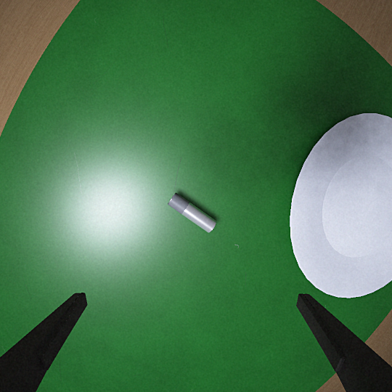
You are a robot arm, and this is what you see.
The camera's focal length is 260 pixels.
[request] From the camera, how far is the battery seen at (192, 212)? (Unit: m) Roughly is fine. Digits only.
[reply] 0.25
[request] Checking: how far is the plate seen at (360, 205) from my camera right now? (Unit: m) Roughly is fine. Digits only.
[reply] 0.27
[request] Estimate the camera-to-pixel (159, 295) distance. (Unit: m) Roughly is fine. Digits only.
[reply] 0.28
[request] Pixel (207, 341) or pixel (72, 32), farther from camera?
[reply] pixel (207, 341)
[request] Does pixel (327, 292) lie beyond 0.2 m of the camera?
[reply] Yes
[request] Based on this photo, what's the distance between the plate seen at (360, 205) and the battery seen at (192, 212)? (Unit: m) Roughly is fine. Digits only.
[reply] 0.19
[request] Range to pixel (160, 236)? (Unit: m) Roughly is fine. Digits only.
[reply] 0.27
